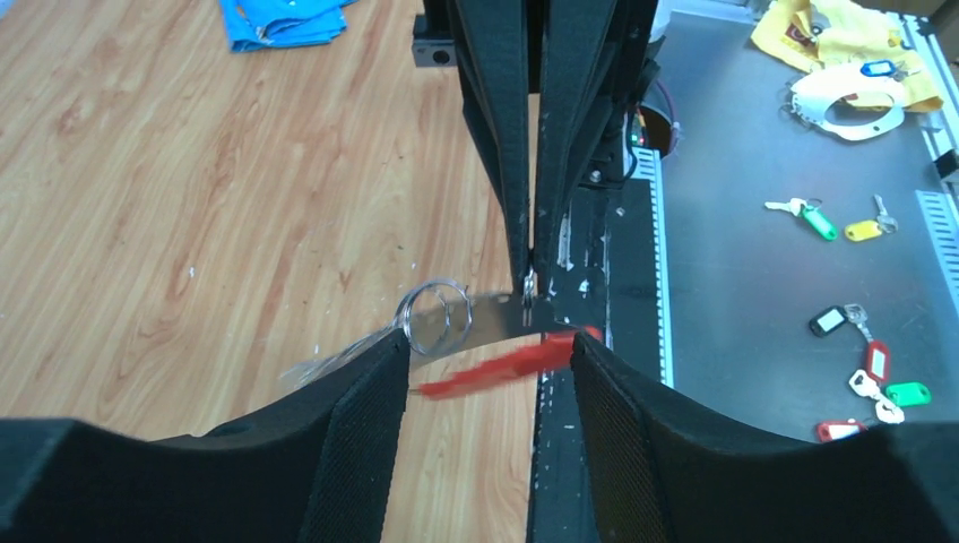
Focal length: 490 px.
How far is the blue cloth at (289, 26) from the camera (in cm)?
60.7
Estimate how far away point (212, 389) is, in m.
0.434
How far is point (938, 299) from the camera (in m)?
0.546
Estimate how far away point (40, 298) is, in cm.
45.5
